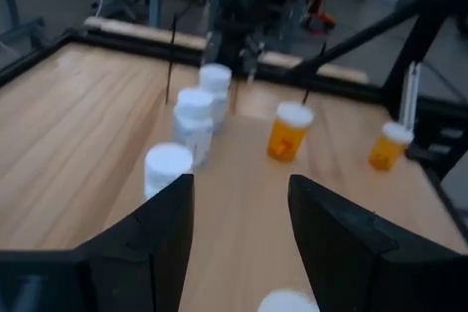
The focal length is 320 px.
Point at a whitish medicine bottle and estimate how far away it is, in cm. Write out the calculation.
Location: (169, 156)
Edges: (144, 177), (187, 149)
Apparent size = sqrt((187 - 144)^2 + (177 - 149)^2) = 51 px
Real size: about 4.4 cm
Depth = focal length * real size / apparent size = 320 * 4.4 / 51 = 27.6 cm
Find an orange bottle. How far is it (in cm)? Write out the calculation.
Location: (295, 114)
Edges: (282, 161), (298, 102)
Apparent size = sqrt((298 - 282)^2 + (161 - 102)^2) = 61 px
Real size: about 7.9 cm
Depth = focal length * real size / apparent size = 320 * 7.9 / 61 = 41.4 cm
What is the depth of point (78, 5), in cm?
351.6
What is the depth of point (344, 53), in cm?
68.4
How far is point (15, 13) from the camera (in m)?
2.71
